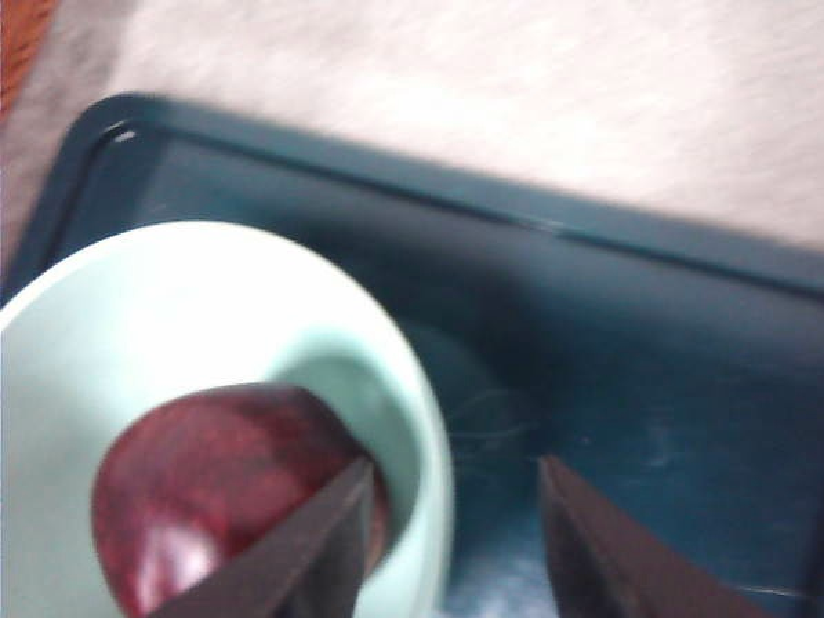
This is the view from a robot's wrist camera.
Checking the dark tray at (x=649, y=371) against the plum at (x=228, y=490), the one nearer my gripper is the plum.
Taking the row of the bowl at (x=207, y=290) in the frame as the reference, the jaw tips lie below it.
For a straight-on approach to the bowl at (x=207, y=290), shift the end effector 6.4 cm to the left and 2.3 cm up.
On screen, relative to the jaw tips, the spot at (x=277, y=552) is lower.
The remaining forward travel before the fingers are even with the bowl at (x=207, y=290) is 5.0 cm.
